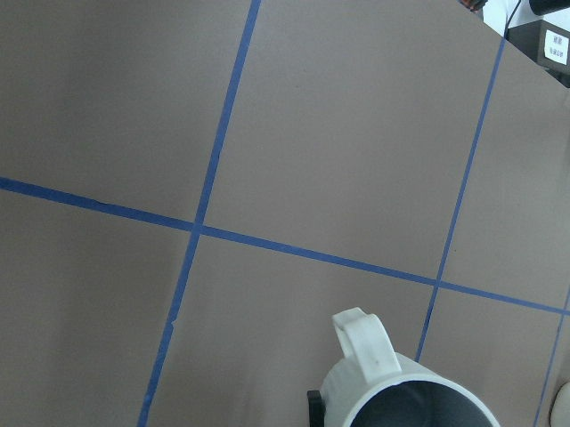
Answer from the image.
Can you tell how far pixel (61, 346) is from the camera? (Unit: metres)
0.385
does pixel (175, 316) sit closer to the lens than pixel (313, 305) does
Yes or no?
yes
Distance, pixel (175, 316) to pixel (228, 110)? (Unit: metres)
0.225
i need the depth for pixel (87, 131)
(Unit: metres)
0.377
